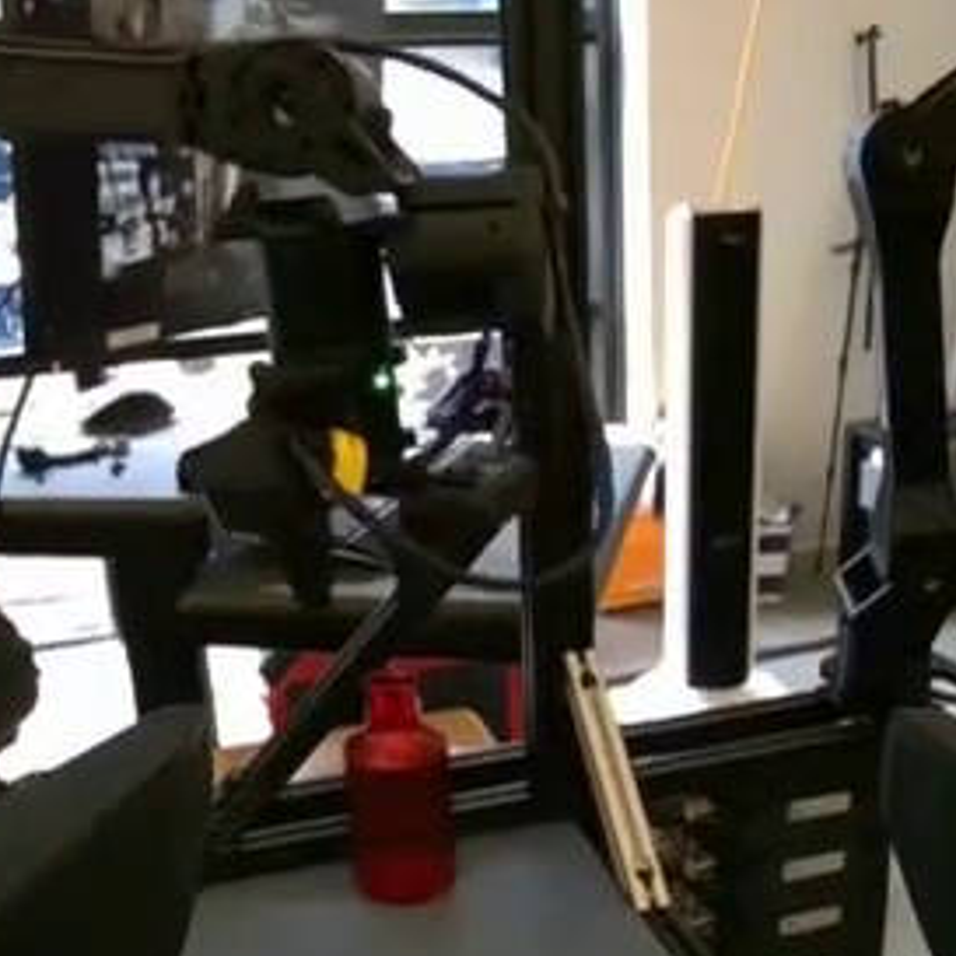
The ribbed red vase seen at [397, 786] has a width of 56 millimeters.
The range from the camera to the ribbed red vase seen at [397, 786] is 620 millimeters.
